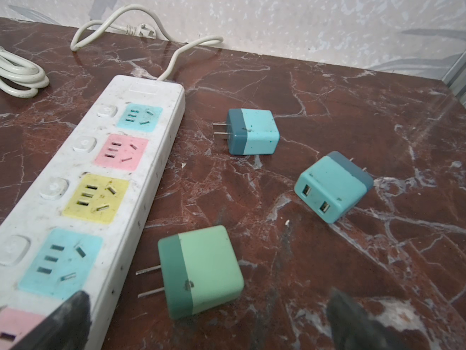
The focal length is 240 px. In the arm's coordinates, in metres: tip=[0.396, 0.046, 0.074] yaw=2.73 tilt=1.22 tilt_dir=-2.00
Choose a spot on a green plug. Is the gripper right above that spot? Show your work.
Green plug: pixel (199, 265)
Going straight down, the gripper lands at: (198, 338)
Offset right in the picture ≈ -0.001 m
Offset up in the picture ≈ 0.029 m
Picture right, in the arm's axes = (cos(yaw), sin(yaw)) = (cos(2.73), sin(2.73)) = (-0.916, 0.400)
Picture up, in the arm's axes = (-sin(yaw), cos(yaw)) = (-0.400, -0.916)
Move = offset right * picture right + offset up * picture up = -0.001 * (-0.916, 0.400) + 0.029 * (-0.400, -0.916) = (-0.011, -0.027) m
Goal = tip + move = (0.396, 0.046) + (-0.011, -0.027) = (0.385, 0.019) m
Length of the move = sqrt((-0.011)^2 + (-0.027)^2) = 0.029 m
Lined up (within 0.02 m)? 0.029 >= 0.02, so no
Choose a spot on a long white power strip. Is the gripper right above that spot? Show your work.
Long white power strip: pixel (62, 246)
Going straight down, the gripper lands at: (198, 338)
Offset right in the picture ≈ -0.082 m
Offset up in the picture ≈ 0.037 m
Picture right, in the arm's axes = (cos(yaw), sin(yaw)) = (cos(2.73), sin(2.73)) = (-0.916, 0.400)
Picture up, in the arm's axes = (-sin(yaw), cos(yaw)) = (-0.400, -0.916)
Move = offset right * picture right + offset up * picture up = -0.082 * (-0.916, 0.400) + 0.037 * (-0.400, -0.916) = (0.060, -0.067) m
Goal = tip + move = (0.396, 0.046) + (0.060, -0.067) = (0.456, -0.021) m
Length of the move = sqrt(0.060^2 + (-0.067)^2) = 0.090 m
Lined up (within 0.02 m)? 0.090 >= 0.02, so no
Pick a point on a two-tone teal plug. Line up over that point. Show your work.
Two-tone teal plug: pixel (251, 134)
Going straight down, the gripper lands at: (198, 338)
Offset right in the picture ≈ 0.046 m
Offset up in the picture ≈ 0.141 m
Picture right, in the arm's axes = (cos(yaw), sin(yaw)) = (cos(2.73), sin(2.73)) = (-0.916, 0.400)
Picture up, in the arm's axes = (-sin(yaw), cos(yaw)) = (-0.400, -0.916)
Move = offset right * picture right + offset up * picture up = 0.046 * (-0.916, 0.400) + 0.141 * (-0.400, -0.916) = (-0.099, -0.111) m
Goal = tip + move = (0.396, 0.046) + (-0.099, -0.111) = (0.297, -0.065) m
Length of the move = sqrt((-0.099)^2 + (-0.111)^2) = 0.149 m
Lined up before moving (within 0.02 m)? 0.149 >= 0.02, so no
